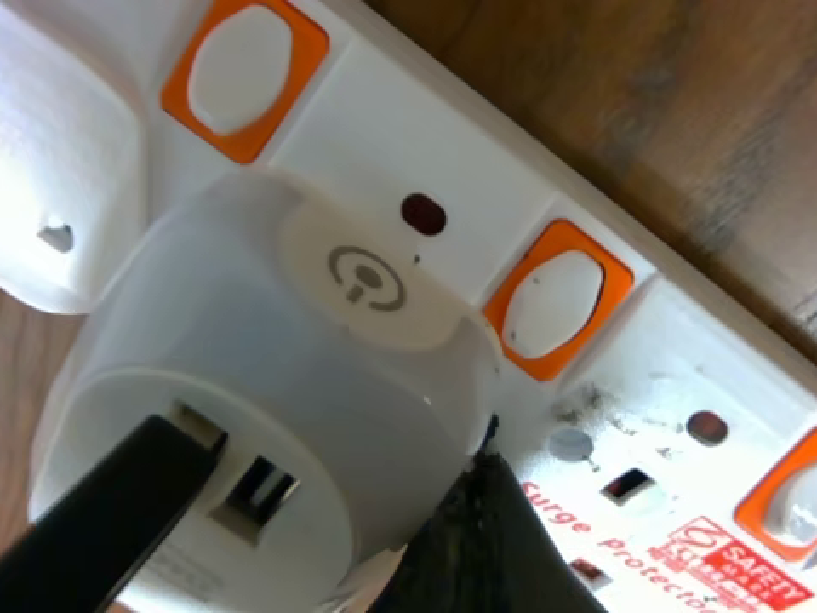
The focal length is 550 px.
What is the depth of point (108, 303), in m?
0.061
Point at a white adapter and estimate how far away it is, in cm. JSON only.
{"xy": [266, 329], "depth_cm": 5.3}
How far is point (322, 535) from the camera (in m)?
0.061
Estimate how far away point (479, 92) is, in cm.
9.1
